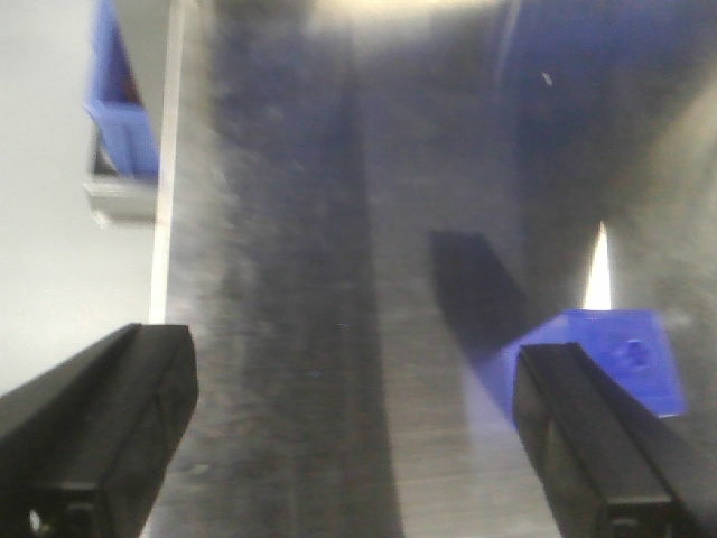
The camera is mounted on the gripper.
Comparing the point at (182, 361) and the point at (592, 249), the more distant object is the point at (592, 249).
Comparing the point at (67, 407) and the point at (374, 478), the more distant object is the point at (374, 478).
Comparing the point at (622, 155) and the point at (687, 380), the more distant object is the point at (622, 155).
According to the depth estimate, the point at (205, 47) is 36.3 cm from the camera.
